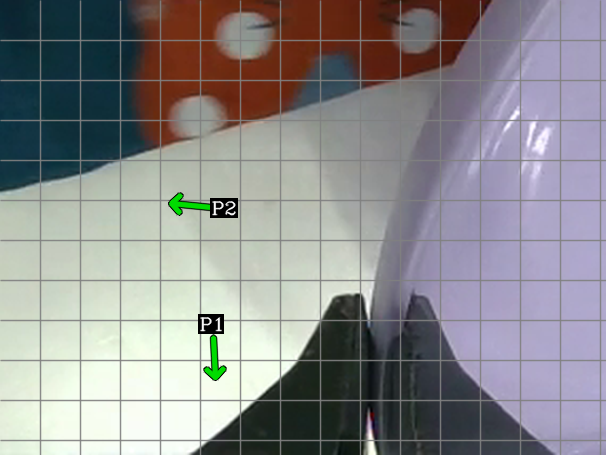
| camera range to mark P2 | 18.4cm |
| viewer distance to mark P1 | 21.7cm |
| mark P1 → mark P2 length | 5.5cm |
